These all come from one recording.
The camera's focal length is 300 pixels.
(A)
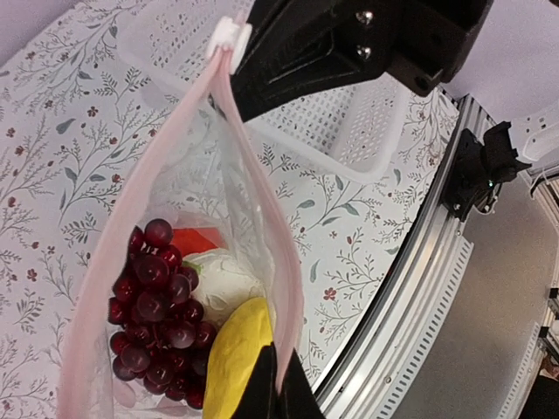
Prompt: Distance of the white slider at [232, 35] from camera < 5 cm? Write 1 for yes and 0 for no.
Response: 0

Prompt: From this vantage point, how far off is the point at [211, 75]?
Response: 7.7 cm

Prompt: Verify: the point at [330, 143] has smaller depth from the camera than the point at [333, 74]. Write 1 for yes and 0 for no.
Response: 0

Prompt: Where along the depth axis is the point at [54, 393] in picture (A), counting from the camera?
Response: 25.9 cm

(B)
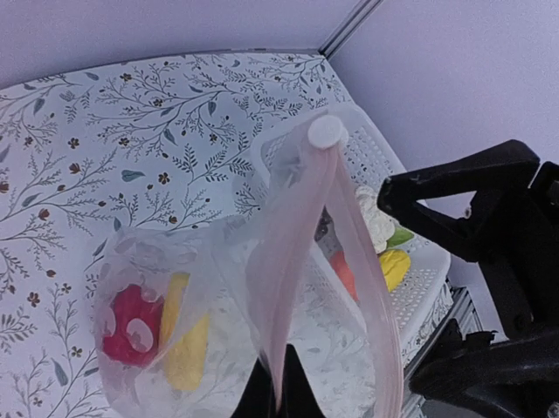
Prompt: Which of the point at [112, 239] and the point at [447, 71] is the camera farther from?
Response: the point at [447, 71]

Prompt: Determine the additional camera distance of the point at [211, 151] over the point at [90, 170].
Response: 10.0 cm

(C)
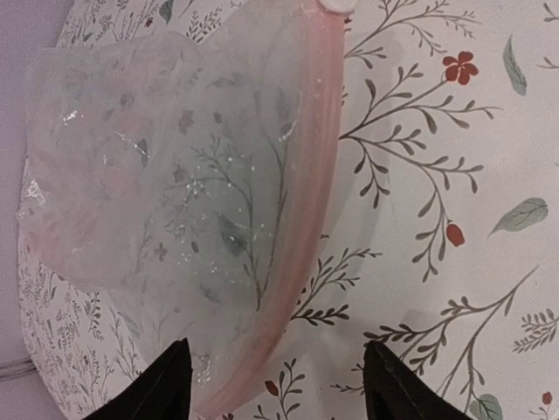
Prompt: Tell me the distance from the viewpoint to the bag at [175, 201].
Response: 19.4 cm

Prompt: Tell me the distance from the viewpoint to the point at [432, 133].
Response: 12.0 cm

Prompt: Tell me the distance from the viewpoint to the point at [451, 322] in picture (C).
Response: 11.3 cm

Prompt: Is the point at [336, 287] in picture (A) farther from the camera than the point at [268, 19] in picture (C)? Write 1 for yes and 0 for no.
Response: 1

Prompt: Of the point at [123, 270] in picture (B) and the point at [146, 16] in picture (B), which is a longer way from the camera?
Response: the point at [146, 16] in picture (B)

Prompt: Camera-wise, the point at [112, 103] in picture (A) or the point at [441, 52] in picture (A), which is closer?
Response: the point at [441, 52] in picture (A)

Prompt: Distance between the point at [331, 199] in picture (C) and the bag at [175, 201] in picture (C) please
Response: 10.8 cm

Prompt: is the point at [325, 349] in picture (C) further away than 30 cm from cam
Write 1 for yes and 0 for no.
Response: 0

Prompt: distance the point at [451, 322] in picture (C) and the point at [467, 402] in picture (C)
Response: 4.8 cm

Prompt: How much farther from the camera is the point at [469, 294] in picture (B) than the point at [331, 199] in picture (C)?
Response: 50.9 cm

